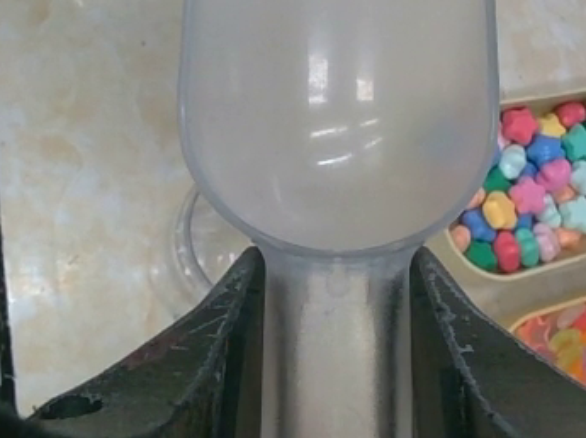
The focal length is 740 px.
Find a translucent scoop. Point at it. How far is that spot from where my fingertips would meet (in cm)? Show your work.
Where the fingertips would meet: at (342, 263), depth ~ 14.9 cm
Translucent scoop: at (338, 36), depth ~ 13.4 cm
Forward = object depth - fingertip depth = 13.4 - 14.9 = -1.5 cm
Right of the fingertips ~ 0.0 cm
Down from the fingertips ~ -4.3 cm
Distance = sqrt(forward**2 + right**2 + down**2) = sqrt((-1.5)**2 + 0.0**2 + (-4.3)**2) = 4.6 cm
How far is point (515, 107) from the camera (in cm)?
45.0
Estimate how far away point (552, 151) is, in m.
0.456
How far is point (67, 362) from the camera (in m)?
0.354
